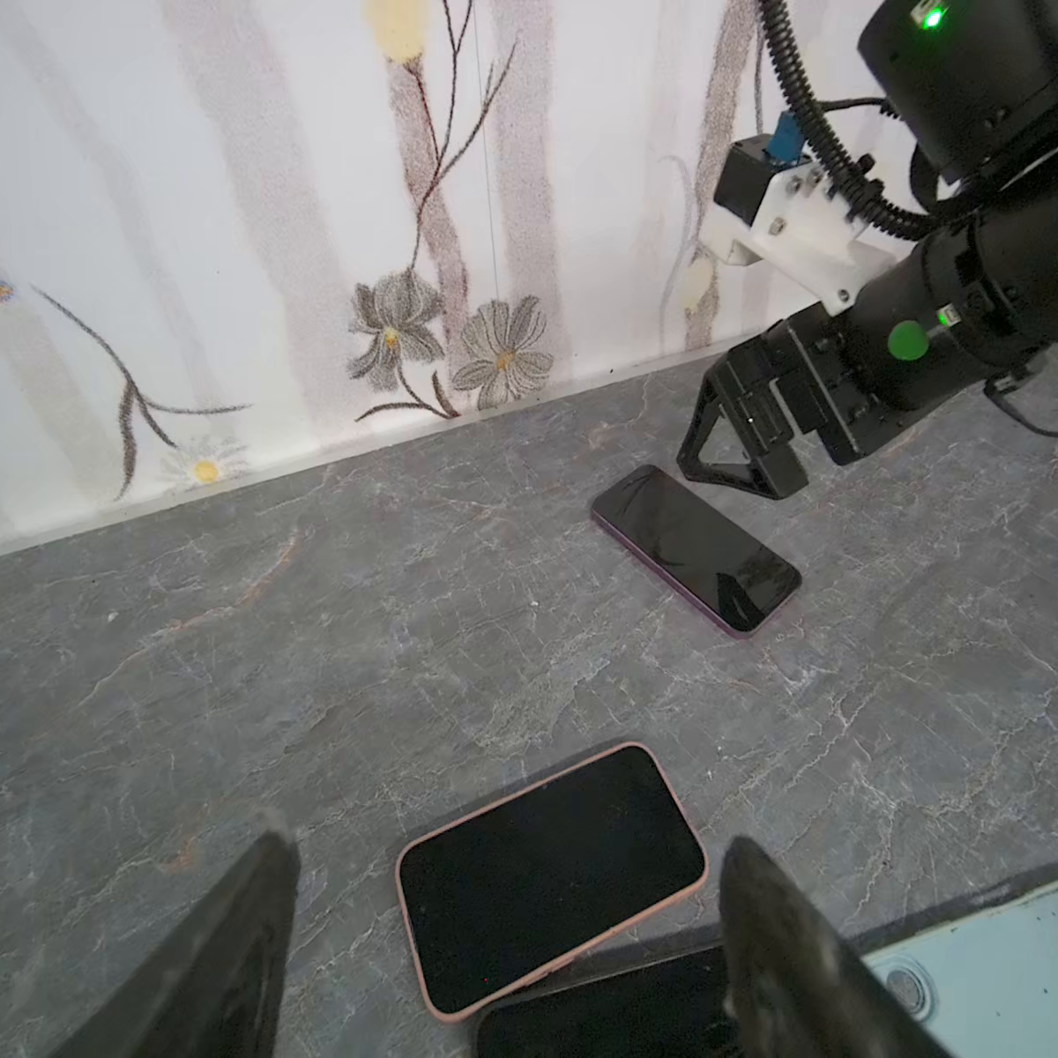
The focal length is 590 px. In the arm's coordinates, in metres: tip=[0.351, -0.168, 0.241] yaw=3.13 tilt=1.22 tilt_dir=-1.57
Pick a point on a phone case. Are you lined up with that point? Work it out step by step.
Phone case: pixel (483, 809)
Going straight down, the gripper lands at: (523, 1025)
Offset right in the image ≈ -0.018 m
Offset up in the image ≈ 0.085 m
Image right, in the arm's axes = (cos(yaw), sin(yaw)) = (cos(3.13), sin(3.13)) = (-1.000, 0.012)
Image up, in the arm's axes = (-sin(yaw), cos(yaw)) = (-0.012, -1.000)
Move = offset right × image right + offset up × image up = -0.018 × (-1.000, 0.012) + 0.085 × (-0.012, -1.000) = (0.017, -0.085) m
Target = tip + move = (0.351, -0.168) + (0.017, -0.085) = (0.368, -0.253) m
Distance to move = √(0.017² + (-0.085)²) = 0.087 m
Lined up (within 0.02 m)? 0.087 ≥ 0.02, so no
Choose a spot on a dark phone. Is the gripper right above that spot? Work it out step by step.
Dark phone: pixel (683, 538)
Going straight down, the gripper lands at: (523, 1025)
Offset right in the image ≈ 0.125 m
Offset up in the image ≈ 0.258 m
Image right, in the arm's axes = (cos(yaw), sin(yaw)) = (cos(3.13), sin(3.13)) = (-1.000, 0.012)
Image up, in the arm's axes = (-sin(yaw), cos(yaw)) = (-0.012, -1.000)
Move = offset right × image right + offset up × image up = 0.125 × (-1.000, 0.012) + 0.258 × (-0.012, -1.000) = (-0.128, -0.257) m
Target = tip + move = (0.351, -0.168) + (-0.128, -0.257) = (0.223, -0.425) m
Distance to move = √((-0.128)² + (-0.257)²) = 0.287 m
Lined up (within 0.02 m)? 0.287 ≥ 0.02, so no
